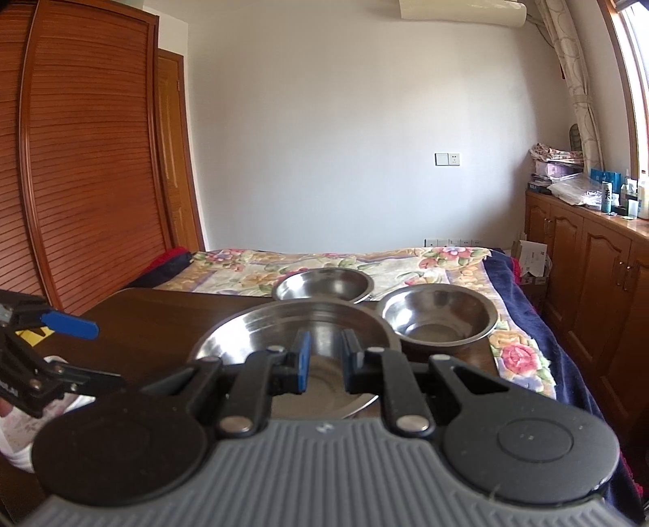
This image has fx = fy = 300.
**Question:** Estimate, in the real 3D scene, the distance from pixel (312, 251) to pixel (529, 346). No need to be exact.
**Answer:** Looks like 167 cm.

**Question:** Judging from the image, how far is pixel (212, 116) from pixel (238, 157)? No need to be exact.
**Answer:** I'd say 41 cm.

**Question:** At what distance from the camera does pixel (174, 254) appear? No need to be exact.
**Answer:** Estimated at 126 cm.

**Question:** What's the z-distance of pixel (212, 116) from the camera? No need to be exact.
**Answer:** Its depth is about 194 cm.

